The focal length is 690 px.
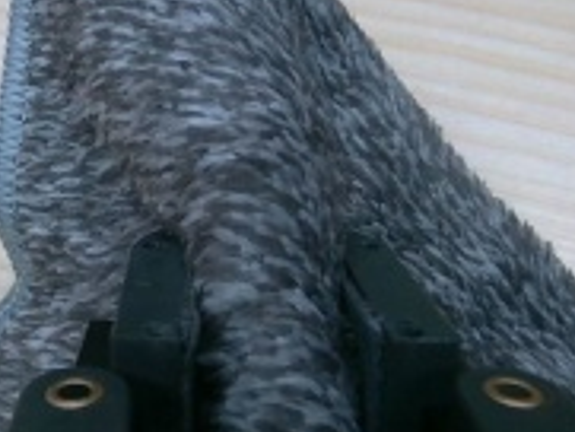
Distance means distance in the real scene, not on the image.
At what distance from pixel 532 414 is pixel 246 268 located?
0.036 meters

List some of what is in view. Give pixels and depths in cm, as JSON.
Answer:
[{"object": "grey cloth", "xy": [287, 176], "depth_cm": 9.6}]

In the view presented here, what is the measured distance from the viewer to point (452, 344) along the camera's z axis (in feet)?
0.259

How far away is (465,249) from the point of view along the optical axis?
128 mm

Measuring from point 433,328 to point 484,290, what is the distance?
1.84 inches

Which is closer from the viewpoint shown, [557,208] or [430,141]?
[430,141]

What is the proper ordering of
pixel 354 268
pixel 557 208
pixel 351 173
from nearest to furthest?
pixel 354 268, pixel 351 173, pixel 557 208

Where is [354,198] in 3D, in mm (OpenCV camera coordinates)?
(11, -3, 122)

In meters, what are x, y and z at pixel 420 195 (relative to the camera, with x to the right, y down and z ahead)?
(0.024, -0.004, 0.129)

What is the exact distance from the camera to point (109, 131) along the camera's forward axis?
10.8 centimetres

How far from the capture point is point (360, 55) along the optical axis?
0.139 m

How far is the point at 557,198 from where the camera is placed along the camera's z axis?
172 mm

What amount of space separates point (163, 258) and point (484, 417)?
0.044m

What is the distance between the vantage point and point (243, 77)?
103 mm

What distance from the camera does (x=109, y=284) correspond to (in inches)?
4.07

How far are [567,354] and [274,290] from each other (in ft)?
0.199

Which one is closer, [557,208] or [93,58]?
[93,58]

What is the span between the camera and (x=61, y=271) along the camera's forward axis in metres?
0.110
